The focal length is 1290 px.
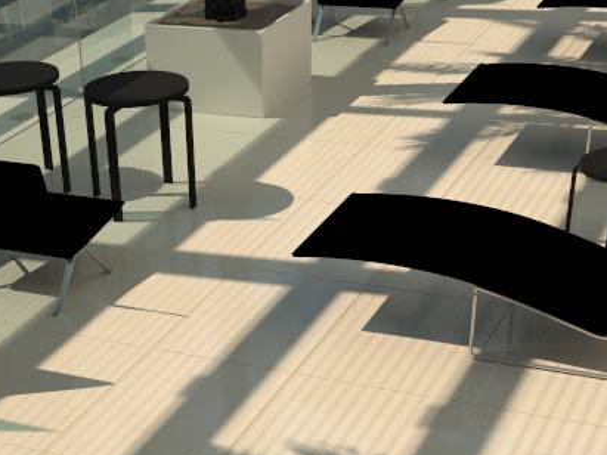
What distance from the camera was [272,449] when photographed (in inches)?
235

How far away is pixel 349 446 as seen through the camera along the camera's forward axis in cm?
598

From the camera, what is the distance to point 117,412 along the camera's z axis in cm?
629

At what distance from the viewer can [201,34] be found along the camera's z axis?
34.3 feet

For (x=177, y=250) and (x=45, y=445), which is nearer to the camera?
(x=45, y=445)

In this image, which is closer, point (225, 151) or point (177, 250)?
point (177, 250)

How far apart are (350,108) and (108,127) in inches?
109

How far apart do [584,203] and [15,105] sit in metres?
4.38

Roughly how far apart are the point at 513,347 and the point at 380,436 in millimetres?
1135

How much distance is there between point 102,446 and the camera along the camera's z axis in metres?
5.99

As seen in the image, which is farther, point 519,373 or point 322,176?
point 322,176

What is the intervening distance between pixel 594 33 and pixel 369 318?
235 inches

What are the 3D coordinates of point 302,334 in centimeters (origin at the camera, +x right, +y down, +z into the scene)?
(0, 57, 706)

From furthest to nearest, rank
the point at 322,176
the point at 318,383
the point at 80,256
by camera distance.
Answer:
the point at 322,176, the point at 80,256, the point at 318,383

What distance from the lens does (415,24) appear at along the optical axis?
12.9m

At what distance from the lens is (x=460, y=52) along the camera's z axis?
39.4 feet

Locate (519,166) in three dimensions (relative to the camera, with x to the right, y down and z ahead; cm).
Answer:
(145, -38, 936)

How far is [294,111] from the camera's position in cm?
1064

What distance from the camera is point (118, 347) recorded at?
6946mm

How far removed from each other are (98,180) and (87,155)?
85cm

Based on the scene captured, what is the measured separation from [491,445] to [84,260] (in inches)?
123

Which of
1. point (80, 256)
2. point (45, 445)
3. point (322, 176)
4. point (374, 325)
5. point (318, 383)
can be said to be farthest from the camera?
point (322, 176)

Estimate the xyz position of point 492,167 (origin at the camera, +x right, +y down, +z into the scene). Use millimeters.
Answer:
(1274, -371, 9351)
